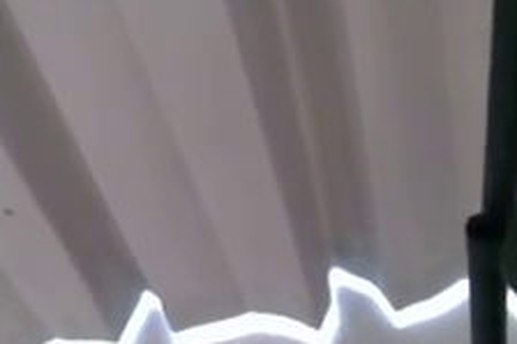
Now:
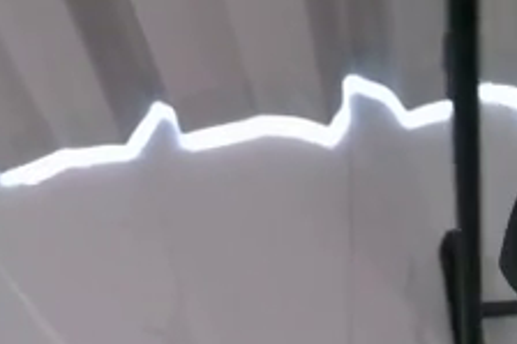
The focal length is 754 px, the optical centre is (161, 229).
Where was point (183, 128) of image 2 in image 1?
[172, 323]
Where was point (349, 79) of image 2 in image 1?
[334, 273]
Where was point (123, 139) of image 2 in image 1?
[114, 337]
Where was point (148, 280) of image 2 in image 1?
out of view
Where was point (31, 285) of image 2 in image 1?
out of view
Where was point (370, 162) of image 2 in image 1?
out of view
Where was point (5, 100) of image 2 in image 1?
out of view
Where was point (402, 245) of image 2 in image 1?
out of view
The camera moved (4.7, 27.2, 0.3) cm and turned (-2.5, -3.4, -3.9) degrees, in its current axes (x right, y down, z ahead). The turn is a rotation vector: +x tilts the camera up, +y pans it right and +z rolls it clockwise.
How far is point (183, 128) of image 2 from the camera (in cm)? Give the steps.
Same point in image 1: (172, 323)
Lens distortion: small
Without the rotation = (172, 323) rotated by (2.5, 3.4, 3.9) degrees = (211, 292)
Disparity in y = 292 - 128 = 164 px
Pixels from centre = 292 - 229 = 63 px
Depth = (focal length * move down - pixels from centre * move ahead) / disparity = (754 * 27.2 - 63 * 0.3) / 164 = (20508.8 - 18.9) / 164 = 20489.9 / 164 = 124.9 cm
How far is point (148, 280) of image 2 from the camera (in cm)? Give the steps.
Same point in image 1: out of view, so can't triangulate
Depth by eye ~ 113.1 cm
